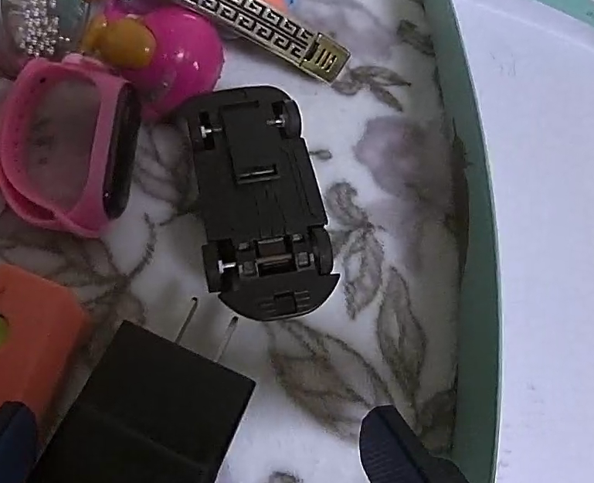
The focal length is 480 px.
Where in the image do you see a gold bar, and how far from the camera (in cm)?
(241, 11), 15.2 cm

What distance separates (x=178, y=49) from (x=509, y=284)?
13.8 centimetres

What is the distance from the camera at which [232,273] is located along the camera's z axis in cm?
12.6

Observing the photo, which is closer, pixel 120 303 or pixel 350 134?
pixel 120 303

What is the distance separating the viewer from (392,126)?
7.10 inches

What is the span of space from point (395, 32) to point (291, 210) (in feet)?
0.405

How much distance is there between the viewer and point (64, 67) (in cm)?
14.0

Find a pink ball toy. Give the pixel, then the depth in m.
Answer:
(179, 50), 0.143 m

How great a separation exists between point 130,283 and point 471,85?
13.3 centimetres

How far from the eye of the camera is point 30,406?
10.5 cm

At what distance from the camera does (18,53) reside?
137 mm

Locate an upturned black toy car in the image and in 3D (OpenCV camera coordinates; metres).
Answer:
[264, 205], at (-0.009, -0.010, 0.133)

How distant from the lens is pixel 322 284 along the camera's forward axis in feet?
0.418

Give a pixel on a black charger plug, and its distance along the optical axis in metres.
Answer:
[148,444], 0.100 metres

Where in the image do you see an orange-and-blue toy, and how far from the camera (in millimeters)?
(1,352), 108 millimeters

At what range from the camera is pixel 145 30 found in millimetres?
140

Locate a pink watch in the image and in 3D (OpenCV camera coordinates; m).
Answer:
(71, 143), at (-0.081, -0.038, 0.158)

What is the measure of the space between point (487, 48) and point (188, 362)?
0.199m

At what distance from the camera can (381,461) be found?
10.1 cm

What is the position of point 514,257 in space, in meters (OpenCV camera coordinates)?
(0.081, 0.005, 0.163)

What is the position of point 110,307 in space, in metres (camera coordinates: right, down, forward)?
(-0.057, 0.020, 0.137)

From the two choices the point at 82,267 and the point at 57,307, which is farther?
the point at 82,267
